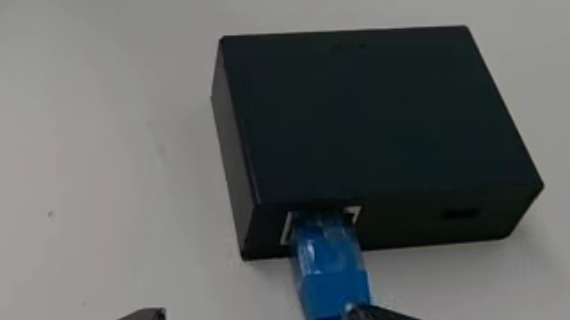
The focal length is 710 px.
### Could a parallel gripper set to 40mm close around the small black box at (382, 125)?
No.

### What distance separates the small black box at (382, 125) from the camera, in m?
0.13m.

